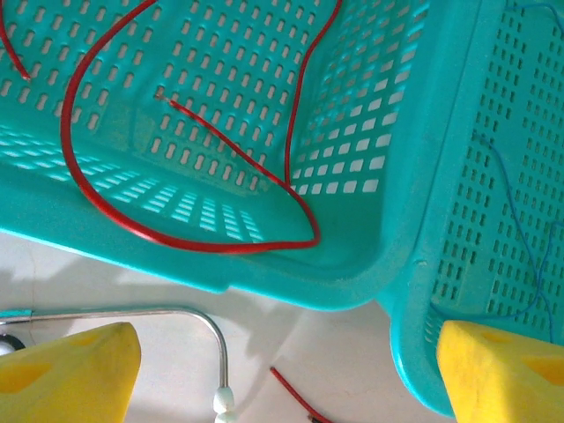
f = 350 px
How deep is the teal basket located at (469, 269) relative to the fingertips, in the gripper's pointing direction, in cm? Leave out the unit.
14.7
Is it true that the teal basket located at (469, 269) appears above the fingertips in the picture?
yes
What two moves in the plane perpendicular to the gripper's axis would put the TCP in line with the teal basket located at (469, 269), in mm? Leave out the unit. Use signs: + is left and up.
(-138, -80)
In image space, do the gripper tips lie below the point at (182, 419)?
no
